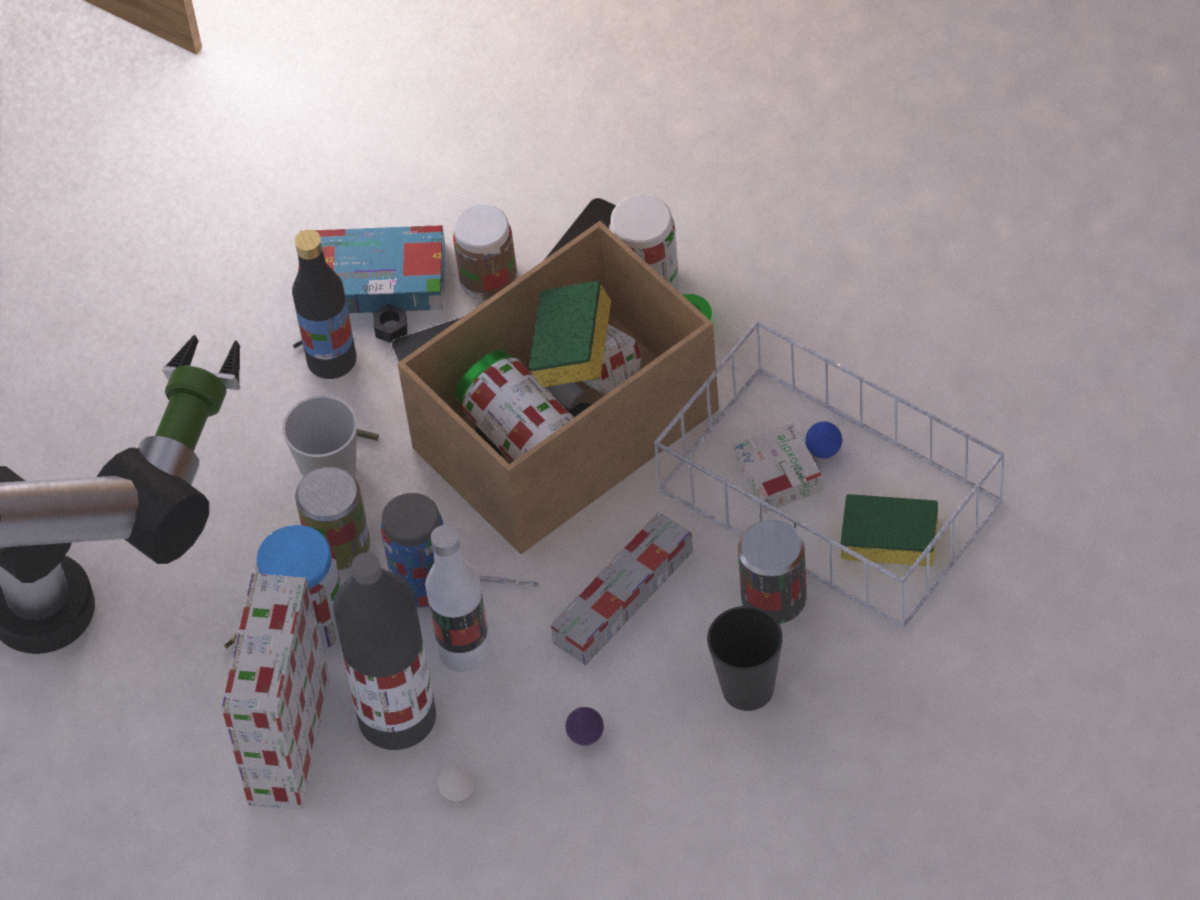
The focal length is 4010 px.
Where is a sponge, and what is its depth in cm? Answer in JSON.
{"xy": [889, 528], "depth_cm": 453.3}
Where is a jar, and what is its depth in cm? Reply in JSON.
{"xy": [509, 404], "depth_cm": 454.7}
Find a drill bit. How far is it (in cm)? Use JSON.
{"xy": [507, 581], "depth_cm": 456.3}
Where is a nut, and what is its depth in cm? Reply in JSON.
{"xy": [387, 316], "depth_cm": 478.1}
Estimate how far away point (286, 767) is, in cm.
433.9
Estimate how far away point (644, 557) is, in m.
4.526
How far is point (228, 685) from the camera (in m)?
4.262
